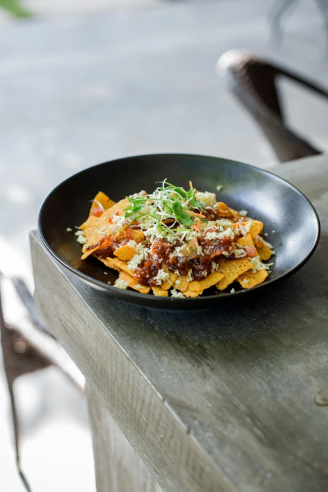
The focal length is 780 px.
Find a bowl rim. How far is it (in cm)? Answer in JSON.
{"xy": [178, 301], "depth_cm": 61.2}
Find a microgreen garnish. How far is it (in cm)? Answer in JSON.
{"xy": [166, 213], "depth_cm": 70.3}
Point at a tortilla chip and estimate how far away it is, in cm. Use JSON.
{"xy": [206, 281], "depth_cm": 66.8}
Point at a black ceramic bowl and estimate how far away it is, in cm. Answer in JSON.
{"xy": [206, 178], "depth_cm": 81.4}
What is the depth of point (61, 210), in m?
0.75
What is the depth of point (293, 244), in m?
0.72
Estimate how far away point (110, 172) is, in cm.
79.8
